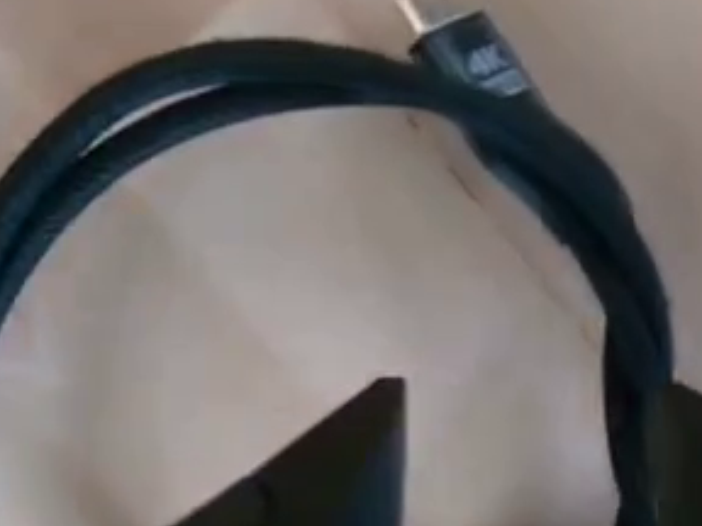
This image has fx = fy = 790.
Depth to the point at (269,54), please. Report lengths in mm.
121mm
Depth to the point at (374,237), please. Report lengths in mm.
139mm
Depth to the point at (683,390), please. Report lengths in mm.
96mm
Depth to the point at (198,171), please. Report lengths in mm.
139mm
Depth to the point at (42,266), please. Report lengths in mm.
148mm
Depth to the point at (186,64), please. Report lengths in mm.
125mm
